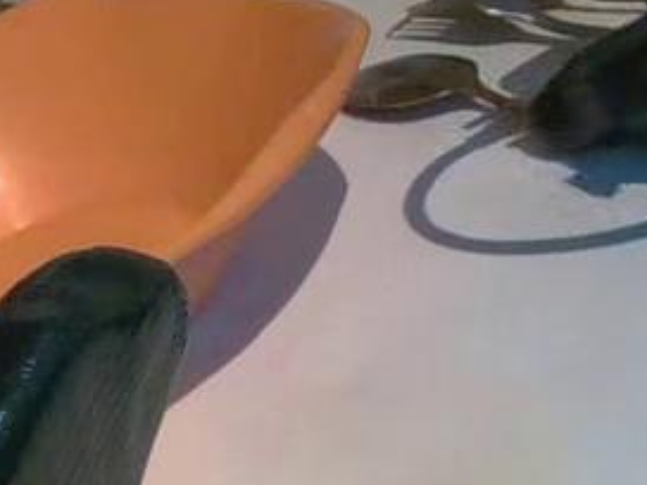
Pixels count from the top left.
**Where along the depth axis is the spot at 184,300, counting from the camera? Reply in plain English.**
10.3 cm.

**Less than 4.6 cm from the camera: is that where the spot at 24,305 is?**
nope

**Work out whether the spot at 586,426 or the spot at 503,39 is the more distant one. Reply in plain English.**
Probably the spot at 503,39.

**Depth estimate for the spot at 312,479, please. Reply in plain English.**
About 20.6 cm.

